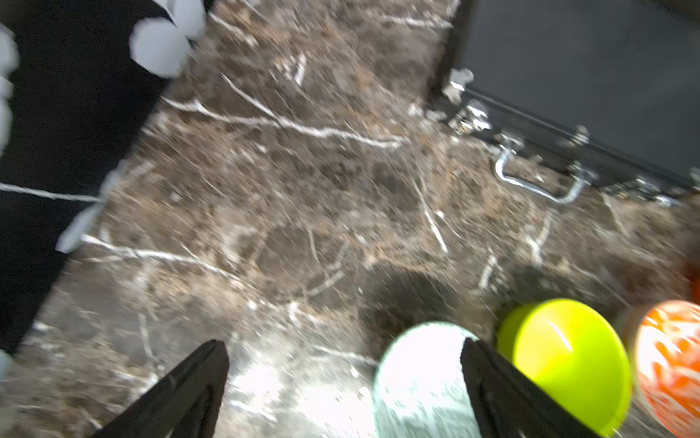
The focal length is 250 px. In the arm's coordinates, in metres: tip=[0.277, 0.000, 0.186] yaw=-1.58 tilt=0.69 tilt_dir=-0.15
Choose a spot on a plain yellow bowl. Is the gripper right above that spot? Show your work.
Plain yellow bowl: pixel (560, 342)
Where the gripper would land: (326, 298)
Error right in the image ≈ 0.253 m
Error up in the image ≈ -0.048 m
Image right, in the arm's axes = (cos(yaw), sin(yaw)) = (cos(-1.58), sin(-1.58)) = (-0.009, -1.000)
Image up, in the arm's axes = (-sin(yaw), cos(yaw)) = (1.000, -0.009)
Move = error right × image right + error up × image up = 0.253 × (-0.009, -1.000) + (-0.048) × (1.000, -0.009) = (-0.050, -0.253) m
New position = tip + move = (0.277, 0.000) + (-0.050, -0.253) = (0.227, -0.253) m
Length of the move = √((-0.050)² + (-0.253)²) = 0.258 m
Lined up (within 0.02 m)? 0.258 ≥ 0.02, so no
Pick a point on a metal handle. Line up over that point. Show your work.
Metal handle: pixel (584, 175)
Where the gripper would land: (326, 298)
Error right in the image ≈ 0.300 m
Error up in the image ≈ 0.126 m
Image right, in the arm's axes = (cos(yaw), sin(yaw)) = (cos(-1.58), sin(-1.58)) = (-0.009, -1.000)
Image up, in the arm's axes = (-sin(yaw), cos(yaw)) = (1.000, -0.009)
Move = error right × image right + error up × image up = 0.300 × (-0.009, -1.000) + 0.126 × (1.000, -0.009) = (0.123, -0.301) m
New position = tip + move = (0.277, 0.000) + (0.123, -0.301) = (0.400, -0.301) m
Length of the move = √(0.123² + (-0.301)²) = 0.325 m
Lined up to begin with (within 0.02 m)? 0.325 ≥ 0.02, so no
